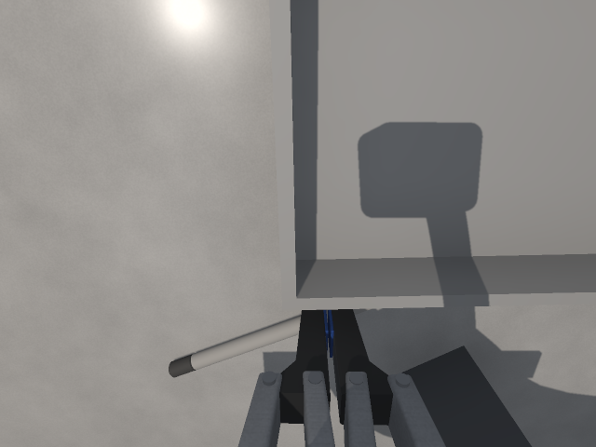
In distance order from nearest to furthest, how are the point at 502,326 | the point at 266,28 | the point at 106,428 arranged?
the point at 266,28 → the point at 502,326 → the point at 106,428

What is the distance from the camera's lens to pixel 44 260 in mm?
148

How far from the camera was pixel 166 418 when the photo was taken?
0.192 meters

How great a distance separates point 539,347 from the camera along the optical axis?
6.85 inches

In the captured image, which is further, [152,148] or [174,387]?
[174,387]

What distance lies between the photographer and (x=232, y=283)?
155 mm

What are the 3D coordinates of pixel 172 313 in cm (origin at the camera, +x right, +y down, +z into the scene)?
(-6.5, 4.7, 16.1)

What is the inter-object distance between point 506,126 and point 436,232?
0.051 metres

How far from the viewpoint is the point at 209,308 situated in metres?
0.161

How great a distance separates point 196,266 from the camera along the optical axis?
15.1cm

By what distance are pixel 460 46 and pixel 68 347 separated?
0.234 metres

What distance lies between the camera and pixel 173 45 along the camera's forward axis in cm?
11.4

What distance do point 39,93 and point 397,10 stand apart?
0.137 m

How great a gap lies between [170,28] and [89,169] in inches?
2.63

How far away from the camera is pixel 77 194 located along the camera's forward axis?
13.6 cm

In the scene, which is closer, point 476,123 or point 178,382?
point 476,123

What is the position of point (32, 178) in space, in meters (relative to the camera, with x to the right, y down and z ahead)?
(-0.114, -0.019, 0.133)
